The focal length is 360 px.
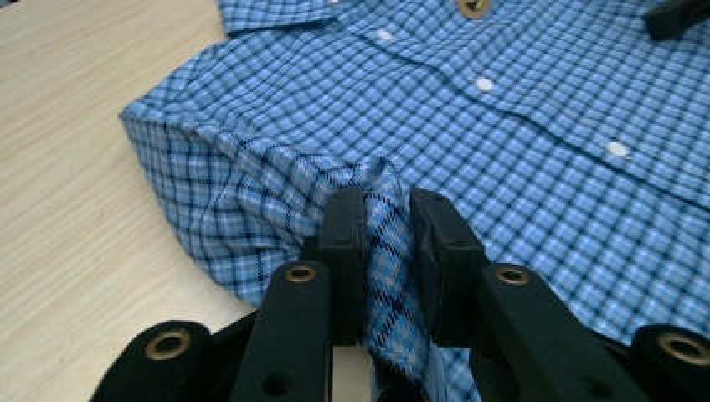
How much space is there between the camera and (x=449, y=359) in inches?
5.25

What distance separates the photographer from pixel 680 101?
0.216 m

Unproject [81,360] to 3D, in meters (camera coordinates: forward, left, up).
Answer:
(0.152, 0.116, -0.067)

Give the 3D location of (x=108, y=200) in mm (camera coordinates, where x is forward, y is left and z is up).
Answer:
(198, 136, 1)

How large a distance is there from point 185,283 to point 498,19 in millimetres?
269

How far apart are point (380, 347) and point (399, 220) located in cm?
3.8

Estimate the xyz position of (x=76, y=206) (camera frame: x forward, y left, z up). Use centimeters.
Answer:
(19.7, 15.2, -0.3)

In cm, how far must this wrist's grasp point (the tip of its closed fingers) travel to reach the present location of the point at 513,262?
8.4

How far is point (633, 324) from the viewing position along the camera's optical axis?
148 mm

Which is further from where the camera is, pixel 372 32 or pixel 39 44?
pixel 39 44

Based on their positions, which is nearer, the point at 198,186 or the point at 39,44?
the point at 198,186

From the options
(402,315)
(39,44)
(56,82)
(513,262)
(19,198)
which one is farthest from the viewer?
(39,44)

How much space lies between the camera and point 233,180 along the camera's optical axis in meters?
0.169

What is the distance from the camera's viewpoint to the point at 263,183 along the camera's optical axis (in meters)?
0.163

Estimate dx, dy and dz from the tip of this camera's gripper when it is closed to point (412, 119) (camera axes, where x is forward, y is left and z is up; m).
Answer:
(0.102, -0.025, 0.056)

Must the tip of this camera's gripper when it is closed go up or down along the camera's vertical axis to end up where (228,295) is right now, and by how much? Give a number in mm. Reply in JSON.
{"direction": "down", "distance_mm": 35}

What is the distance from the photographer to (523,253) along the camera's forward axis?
16.7cm

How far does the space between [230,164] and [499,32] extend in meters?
0.205

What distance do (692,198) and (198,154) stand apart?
0.787ft

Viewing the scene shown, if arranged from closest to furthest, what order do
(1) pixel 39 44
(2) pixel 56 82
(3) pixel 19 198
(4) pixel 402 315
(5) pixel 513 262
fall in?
(4) pixel 402 315 < (5) pixel 513 262 < (3) pixel 19 198 < (2) pixel 56 82 < (1) pixel 39 44

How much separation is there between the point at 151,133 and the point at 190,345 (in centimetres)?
15.8

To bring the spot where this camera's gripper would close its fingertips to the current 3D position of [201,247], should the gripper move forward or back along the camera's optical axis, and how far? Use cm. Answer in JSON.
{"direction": "forward", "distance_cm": 5.4}

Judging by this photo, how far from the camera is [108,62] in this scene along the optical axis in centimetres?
27.0

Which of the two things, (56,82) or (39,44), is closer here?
(56,82)

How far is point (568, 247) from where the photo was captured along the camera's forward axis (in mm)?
168

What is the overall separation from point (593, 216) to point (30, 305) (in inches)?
10.60

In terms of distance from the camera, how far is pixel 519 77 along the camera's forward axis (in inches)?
9.17
